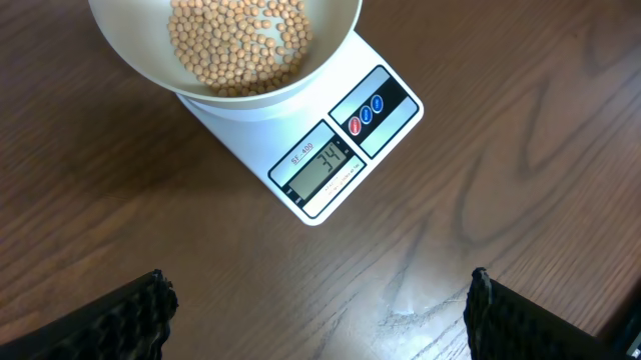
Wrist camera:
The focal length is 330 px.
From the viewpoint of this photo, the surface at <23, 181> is 0.266 m away.
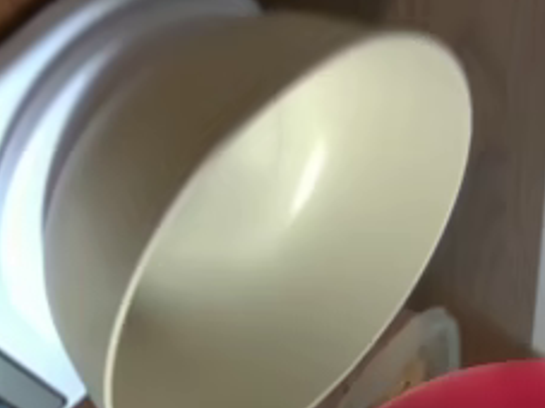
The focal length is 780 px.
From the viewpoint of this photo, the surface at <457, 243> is 0.643 m away.
